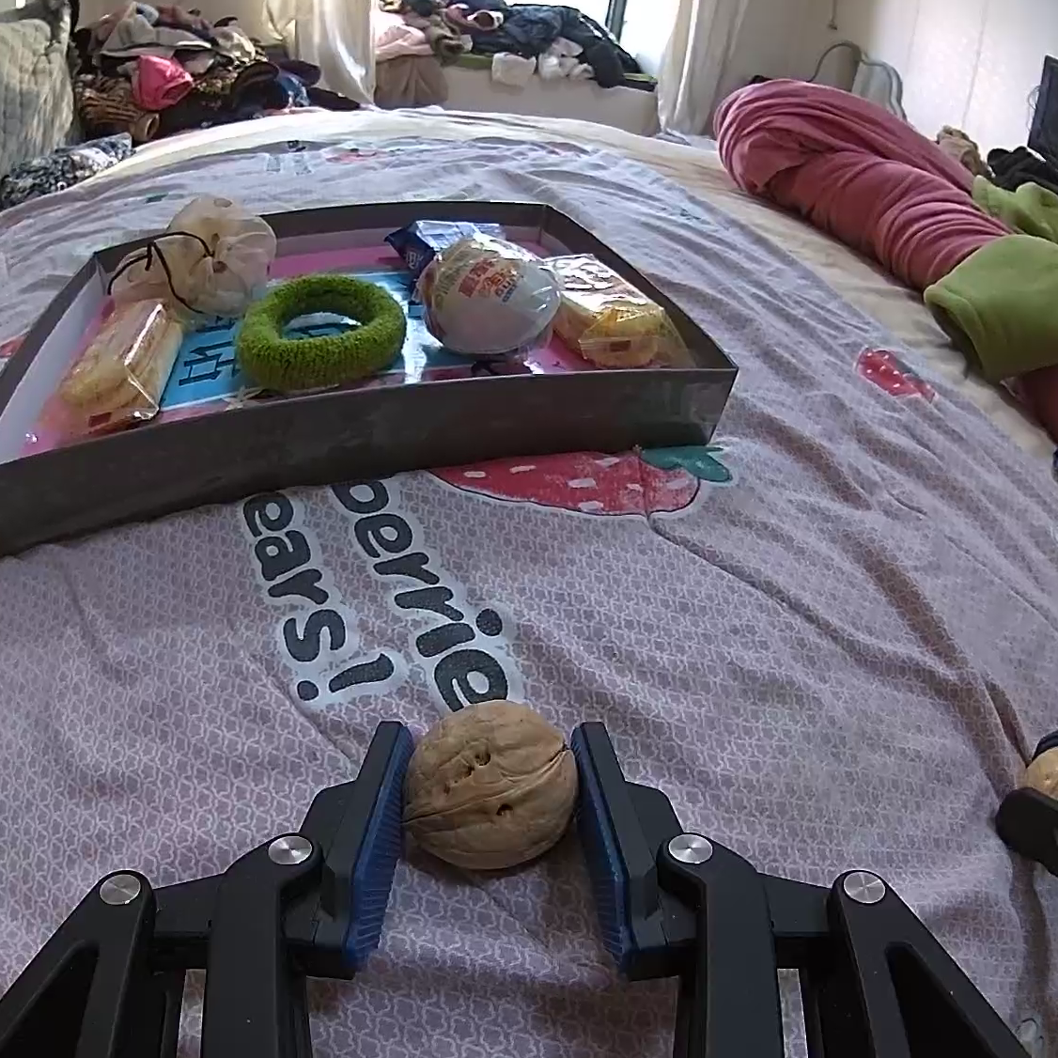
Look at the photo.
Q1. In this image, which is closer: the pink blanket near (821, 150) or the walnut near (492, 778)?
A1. The walnut.

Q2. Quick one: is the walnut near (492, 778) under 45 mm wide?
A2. Yes.

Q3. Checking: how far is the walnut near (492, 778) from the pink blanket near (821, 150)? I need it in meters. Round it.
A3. 0.93 m.

